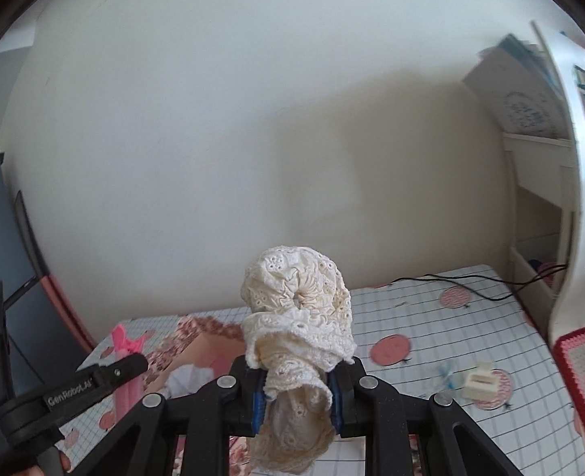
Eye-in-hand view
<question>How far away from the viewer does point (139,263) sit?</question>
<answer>0.764 m</answer>
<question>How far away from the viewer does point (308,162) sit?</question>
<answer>0.517 m</answer>
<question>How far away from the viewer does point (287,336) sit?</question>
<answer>0.087 m</answer>
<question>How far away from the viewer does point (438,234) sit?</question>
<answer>0.497 m</answer>
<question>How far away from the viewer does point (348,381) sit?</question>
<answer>0.077 m</answer>
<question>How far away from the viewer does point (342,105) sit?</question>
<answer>0.453 m</answer>
